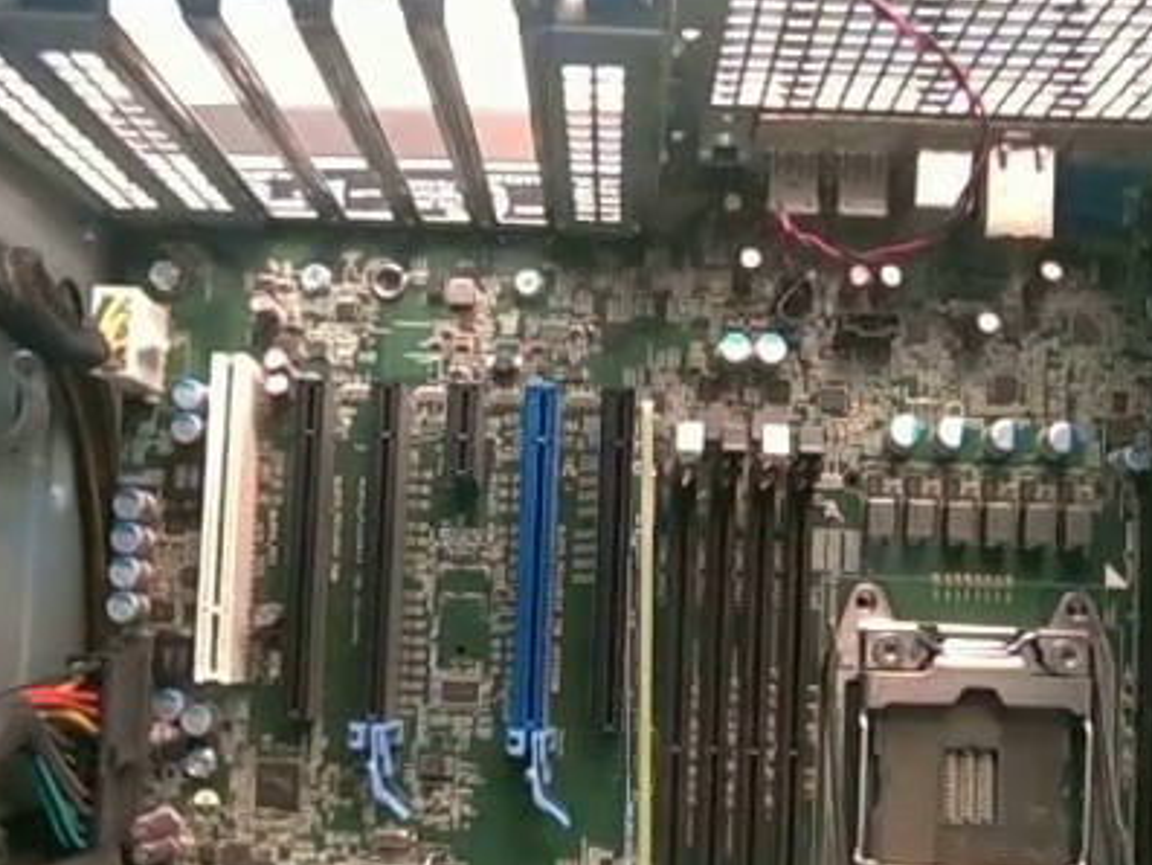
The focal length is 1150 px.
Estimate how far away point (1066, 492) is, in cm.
30.5
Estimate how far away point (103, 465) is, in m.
0.305
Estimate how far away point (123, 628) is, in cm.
30.8
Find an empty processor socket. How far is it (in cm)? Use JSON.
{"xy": [961, 788], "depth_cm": 30.0}
